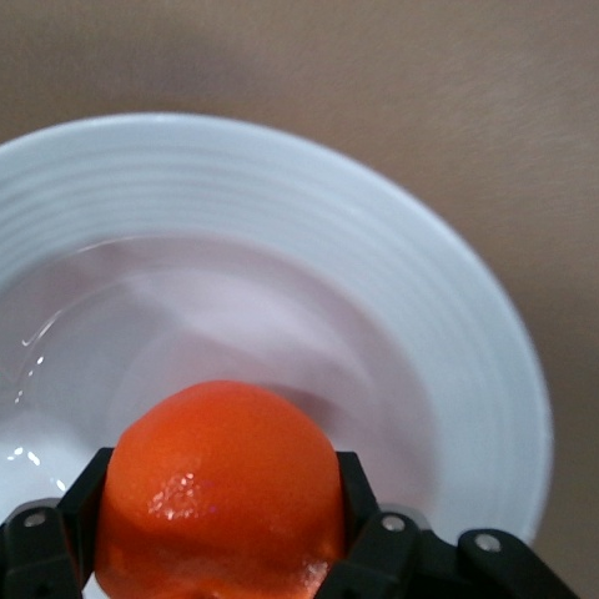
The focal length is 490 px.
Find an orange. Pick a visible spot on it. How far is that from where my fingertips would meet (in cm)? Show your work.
Where the fingertips would meet: at (228, 487), depth: about 16.4 cm
Orange: at (220, 491), depth: about 11.2 cm
Ahead = object depth - fingertip depth = 11.2 - 16.4 = -5.2 cm
Right of the fingertips: about 0.1 cm
Down from the fingertips: about -1.9 cm
Total distance = sqrt(ahead^2 + right^2 + down^2) = sqrt((-5.2)^2 + 0.1^2 + (-1.9)^2) = 5.5 cm
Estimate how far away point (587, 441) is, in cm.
17.1
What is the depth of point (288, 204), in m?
0.139
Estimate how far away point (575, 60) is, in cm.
12.7
